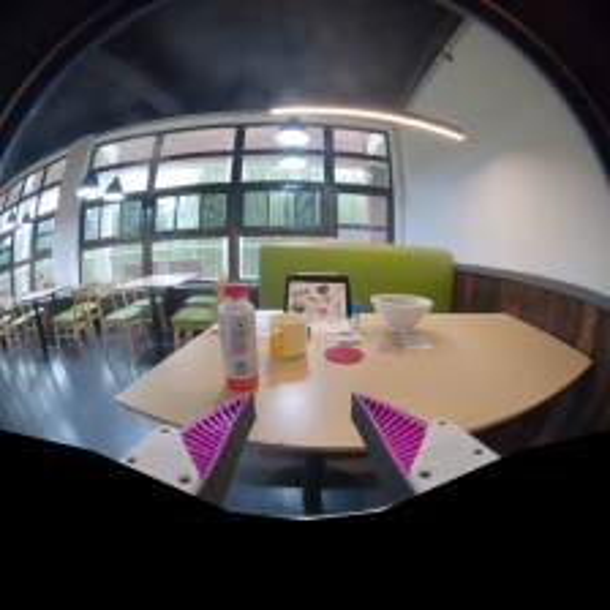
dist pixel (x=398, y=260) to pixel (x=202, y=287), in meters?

2.425 m

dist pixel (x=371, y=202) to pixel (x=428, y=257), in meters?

2.124 m

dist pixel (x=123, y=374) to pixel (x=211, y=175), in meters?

2.771 m

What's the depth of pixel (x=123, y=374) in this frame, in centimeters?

169.5 cm

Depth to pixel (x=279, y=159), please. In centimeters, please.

292.0 cm

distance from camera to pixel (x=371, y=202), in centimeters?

315.0 cm

